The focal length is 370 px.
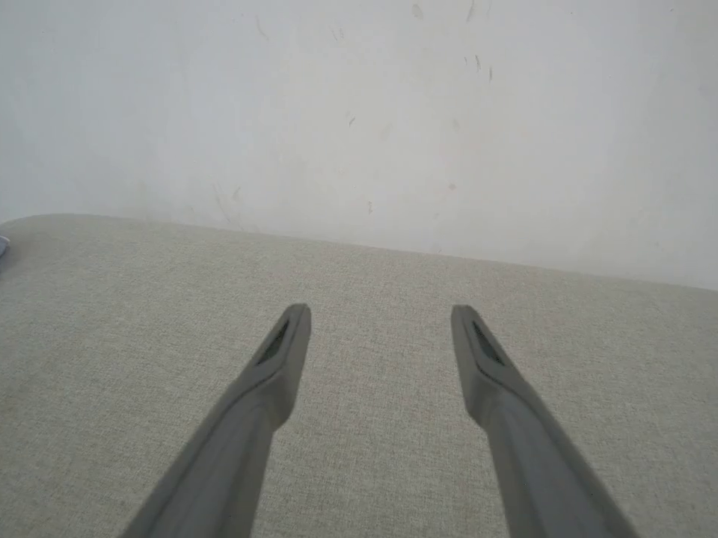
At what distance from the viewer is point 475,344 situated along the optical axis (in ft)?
0.29

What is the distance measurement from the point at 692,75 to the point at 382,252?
417 millimetres

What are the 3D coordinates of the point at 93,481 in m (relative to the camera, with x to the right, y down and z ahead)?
(-0.151, 0.121, 0.214)

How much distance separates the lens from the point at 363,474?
8.45 inches

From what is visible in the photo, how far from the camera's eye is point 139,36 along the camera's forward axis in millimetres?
513

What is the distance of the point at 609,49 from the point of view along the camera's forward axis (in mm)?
395

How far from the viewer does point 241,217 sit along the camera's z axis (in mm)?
652

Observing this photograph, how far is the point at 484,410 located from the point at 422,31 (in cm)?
47.3

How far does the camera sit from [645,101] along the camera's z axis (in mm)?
416

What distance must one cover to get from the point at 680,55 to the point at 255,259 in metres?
0.54

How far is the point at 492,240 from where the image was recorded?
56.9cm

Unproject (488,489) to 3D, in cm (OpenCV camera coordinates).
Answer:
(7.4, 12.7, 20.7)

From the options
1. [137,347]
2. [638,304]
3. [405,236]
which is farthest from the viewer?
[405,236]

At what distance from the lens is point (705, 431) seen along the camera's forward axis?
234mm

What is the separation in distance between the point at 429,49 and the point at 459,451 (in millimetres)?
438

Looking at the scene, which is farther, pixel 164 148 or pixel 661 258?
pixel 164 148

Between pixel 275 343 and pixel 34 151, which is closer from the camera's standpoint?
pixel 275 343

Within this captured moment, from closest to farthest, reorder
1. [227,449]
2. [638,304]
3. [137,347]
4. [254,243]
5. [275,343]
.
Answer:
[227,449], [275,343], [137,347], [638,304], [254,243]

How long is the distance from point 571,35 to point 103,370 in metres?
0.56

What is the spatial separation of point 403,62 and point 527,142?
19.1 cm

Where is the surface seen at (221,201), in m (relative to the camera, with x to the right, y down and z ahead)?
(-0.234, -0.115, 0.644)

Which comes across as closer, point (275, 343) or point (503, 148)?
point (275, 343)

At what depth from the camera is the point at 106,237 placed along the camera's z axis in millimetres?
471
